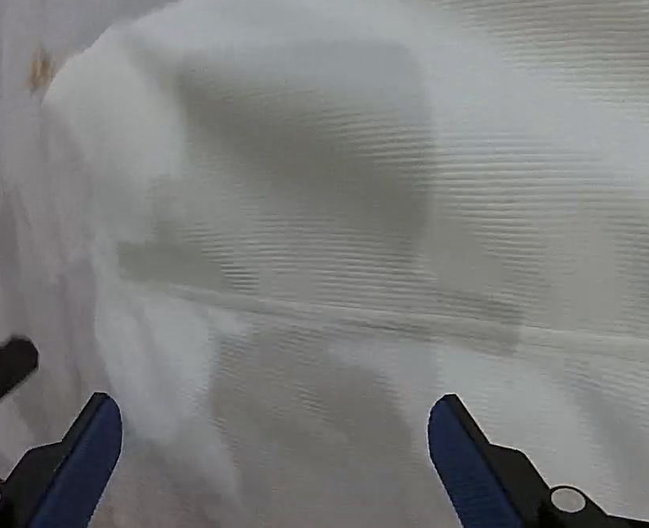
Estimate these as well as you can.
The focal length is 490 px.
* **the point at <52, 5> distance to camera:** 32.5 centimeters
* **larger camera distance the point at <11, 241> or the point at <381, 307>:** the point at <11, 241>
* **distance from camera to the point at <131, 493>:** 38.3 centimeters
* **further back: the point at <2, 112> or the point at <410, 421>:** the point at <2, 112>
* **measured distance the point at <131, 493> to the point at <11, 241>:** 26.2 centimeters
